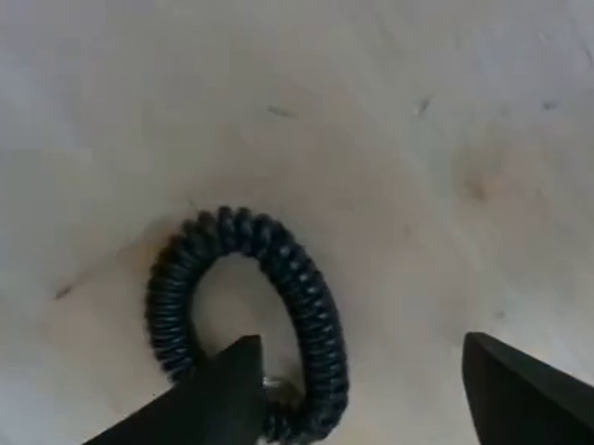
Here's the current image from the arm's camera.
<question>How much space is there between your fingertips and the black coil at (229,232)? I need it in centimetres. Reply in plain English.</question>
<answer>Straight-line range from the fingertips to the black coil at (229,232): 4.1 cm.</answer>
